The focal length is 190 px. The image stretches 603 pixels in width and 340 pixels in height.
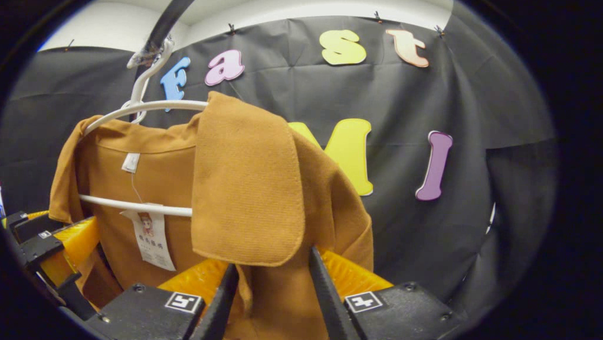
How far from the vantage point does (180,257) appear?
0.136 meters

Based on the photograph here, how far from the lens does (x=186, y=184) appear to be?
0.420ft

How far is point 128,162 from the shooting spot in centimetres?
12.1

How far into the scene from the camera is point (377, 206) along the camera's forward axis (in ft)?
1.959

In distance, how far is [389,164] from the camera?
1.961ft

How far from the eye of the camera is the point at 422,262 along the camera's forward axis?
56.3 cm

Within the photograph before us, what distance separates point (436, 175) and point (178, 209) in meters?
0.750

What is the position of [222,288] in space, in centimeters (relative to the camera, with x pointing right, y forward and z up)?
(-3.9, 7.5, -7.0)

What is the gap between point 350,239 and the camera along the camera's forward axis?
135mm

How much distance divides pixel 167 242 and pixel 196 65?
1034 mm

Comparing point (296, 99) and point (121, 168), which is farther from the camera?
point (296, 99)

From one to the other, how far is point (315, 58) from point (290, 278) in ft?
2.740

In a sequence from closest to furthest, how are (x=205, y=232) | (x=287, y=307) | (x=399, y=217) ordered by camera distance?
1. (x=205, y=232)
2. (x=287, y=307)
3. (x=399, y=217)

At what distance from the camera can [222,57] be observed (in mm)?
738

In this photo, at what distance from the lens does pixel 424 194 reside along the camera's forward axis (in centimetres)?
57.9

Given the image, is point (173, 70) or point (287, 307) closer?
point (287, 307)

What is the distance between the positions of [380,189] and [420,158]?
204 mm

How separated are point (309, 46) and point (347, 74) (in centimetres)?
24.2

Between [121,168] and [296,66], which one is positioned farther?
[296,66]

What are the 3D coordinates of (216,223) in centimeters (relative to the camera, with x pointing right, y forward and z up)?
(-4.0, 8.1, -2.9)

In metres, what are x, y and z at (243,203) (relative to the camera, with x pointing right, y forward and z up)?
(-0.027, 0.084, -0.017)

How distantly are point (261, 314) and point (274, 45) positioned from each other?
0.997m

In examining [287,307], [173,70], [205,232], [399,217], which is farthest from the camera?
[173,70]
